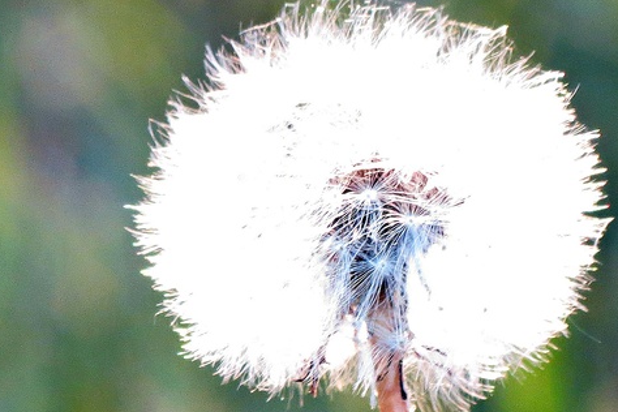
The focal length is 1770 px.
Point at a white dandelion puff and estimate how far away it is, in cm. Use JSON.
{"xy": [372, 205], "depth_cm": 16.8}
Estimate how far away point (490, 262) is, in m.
0.167
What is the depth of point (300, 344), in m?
0.164
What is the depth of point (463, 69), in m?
0.170
